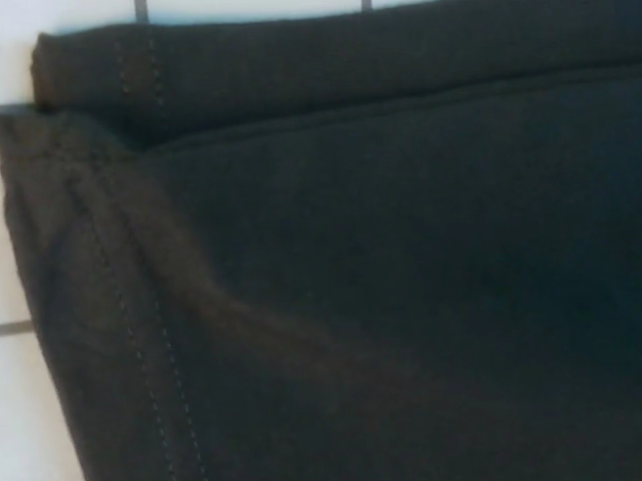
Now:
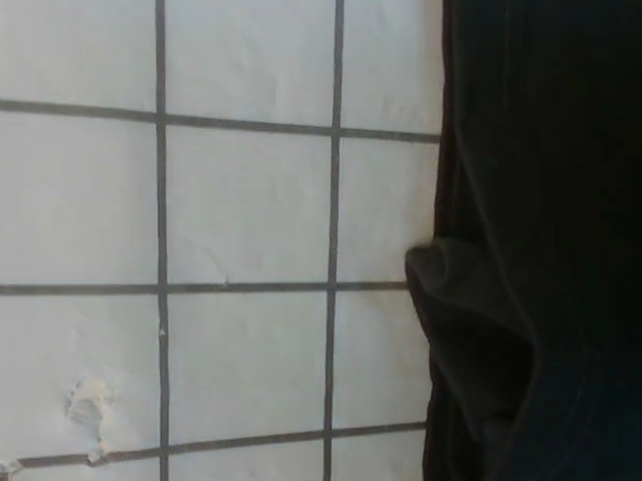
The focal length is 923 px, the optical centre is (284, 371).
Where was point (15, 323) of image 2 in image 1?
out of view
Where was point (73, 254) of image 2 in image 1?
out of view
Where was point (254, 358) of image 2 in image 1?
out of view
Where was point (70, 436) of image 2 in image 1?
out of view
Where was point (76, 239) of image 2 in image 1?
out of view
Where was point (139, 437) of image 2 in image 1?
out of view
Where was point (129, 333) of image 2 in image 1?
out of view
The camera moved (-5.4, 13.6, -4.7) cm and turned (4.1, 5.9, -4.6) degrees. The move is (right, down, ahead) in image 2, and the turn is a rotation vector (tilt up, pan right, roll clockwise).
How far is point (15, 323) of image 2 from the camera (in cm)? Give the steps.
Same point in image 1: out of view, so can't triangulate
Estimated depth ≈ 20.4 cm
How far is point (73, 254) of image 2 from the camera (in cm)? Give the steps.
Same point in image 1: out of view, so can't triangulate
Estimated depth ≈ 20.8 cm
